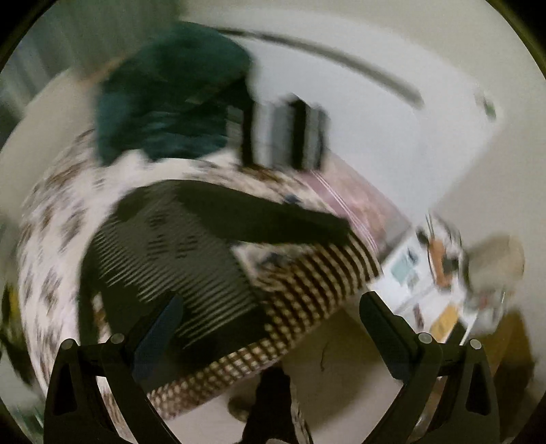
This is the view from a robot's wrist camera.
**How far are the surface at (398, 273) and the surface at (226, 126) from each other? Report lengths in m.**
0.79

**Estimate the camera's range to the surface at (187, 111). Report lengths in m.**
0.71

**Is the surface at (398, 273) more distant from the camera than 1 meter?**
no

